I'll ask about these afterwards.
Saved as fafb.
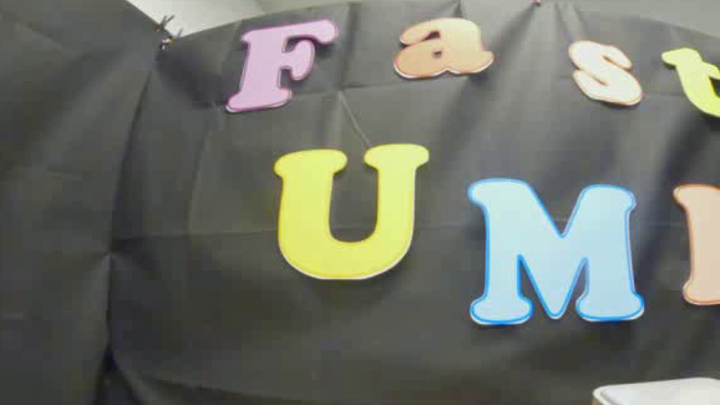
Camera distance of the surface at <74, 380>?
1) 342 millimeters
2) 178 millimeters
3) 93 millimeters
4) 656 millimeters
4)

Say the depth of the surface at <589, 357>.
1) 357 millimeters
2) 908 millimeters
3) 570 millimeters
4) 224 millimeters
3)

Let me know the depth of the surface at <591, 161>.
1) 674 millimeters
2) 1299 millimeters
1)

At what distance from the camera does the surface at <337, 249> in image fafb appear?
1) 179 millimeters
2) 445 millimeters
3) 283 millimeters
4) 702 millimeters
4)

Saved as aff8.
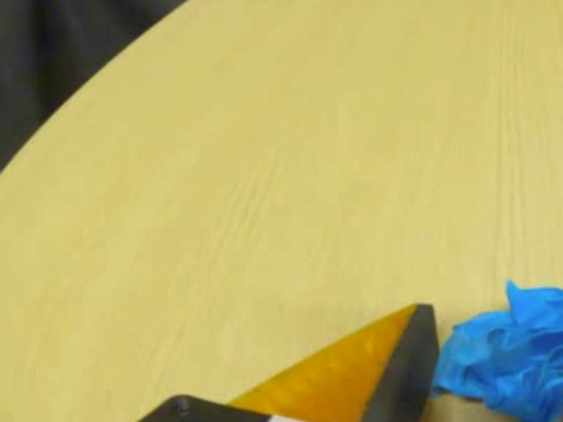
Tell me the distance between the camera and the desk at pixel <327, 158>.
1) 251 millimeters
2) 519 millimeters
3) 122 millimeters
1)

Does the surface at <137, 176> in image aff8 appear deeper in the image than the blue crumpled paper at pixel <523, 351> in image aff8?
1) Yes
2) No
1)

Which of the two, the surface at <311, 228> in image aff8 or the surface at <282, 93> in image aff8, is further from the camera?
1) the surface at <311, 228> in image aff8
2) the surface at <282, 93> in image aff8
2)

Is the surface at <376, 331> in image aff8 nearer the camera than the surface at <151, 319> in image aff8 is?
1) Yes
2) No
1)

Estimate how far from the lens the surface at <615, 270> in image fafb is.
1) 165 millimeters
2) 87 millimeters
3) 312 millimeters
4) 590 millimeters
4)

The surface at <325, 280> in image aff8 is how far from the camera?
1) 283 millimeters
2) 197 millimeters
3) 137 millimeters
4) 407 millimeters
2)

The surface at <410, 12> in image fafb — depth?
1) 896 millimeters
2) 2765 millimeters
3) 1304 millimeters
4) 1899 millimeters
1)

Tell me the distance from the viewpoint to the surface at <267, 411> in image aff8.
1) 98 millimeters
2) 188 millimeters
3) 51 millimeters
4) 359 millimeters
1)

